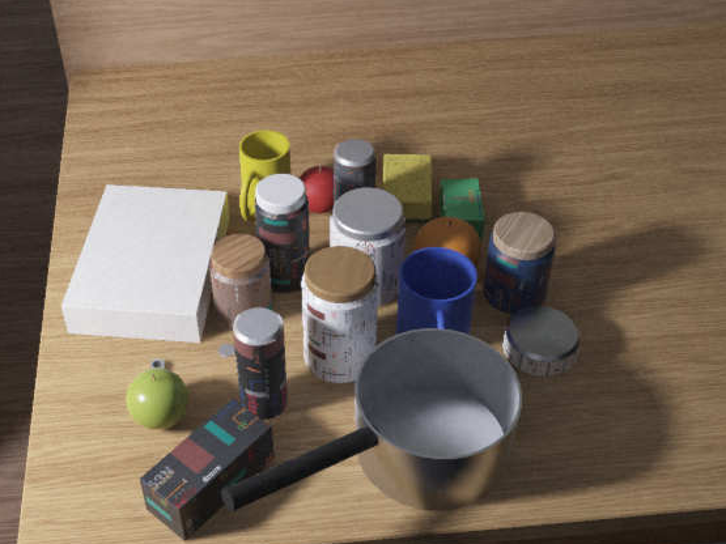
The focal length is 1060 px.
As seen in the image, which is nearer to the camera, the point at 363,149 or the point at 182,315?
the point at 182,315

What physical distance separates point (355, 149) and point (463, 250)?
0.597ft

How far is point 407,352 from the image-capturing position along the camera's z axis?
1.161 metres

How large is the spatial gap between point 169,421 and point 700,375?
1.976 feet

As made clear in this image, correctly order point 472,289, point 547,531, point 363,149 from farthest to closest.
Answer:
point 363,149, point 472,289, point 547,531

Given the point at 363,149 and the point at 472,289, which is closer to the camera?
the point at 472,289

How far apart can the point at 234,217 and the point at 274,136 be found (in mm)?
125

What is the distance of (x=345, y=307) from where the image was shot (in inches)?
44.06

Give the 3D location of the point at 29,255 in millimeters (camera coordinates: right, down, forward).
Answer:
(-711, -35, 2210)

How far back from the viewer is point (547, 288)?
1289mm

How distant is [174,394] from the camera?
1.127 m

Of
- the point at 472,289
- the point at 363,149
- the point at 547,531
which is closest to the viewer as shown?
the point at 547,531

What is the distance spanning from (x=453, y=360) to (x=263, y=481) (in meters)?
0.291

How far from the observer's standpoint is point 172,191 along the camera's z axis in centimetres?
137.0

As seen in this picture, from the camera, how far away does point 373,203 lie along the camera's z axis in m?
1.244

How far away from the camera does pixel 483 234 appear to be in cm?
139.3

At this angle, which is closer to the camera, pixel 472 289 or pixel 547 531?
pixel 547 531

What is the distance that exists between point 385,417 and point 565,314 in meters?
0.251

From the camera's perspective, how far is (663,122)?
157.0 cm

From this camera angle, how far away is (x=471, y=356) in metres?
1.155

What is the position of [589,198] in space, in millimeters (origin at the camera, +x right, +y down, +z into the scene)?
(304, -100, 1448)

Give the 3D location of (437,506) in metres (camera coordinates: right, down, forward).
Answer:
(0.076, 0.240, 1.089)

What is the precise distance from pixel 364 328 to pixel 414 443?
135mm
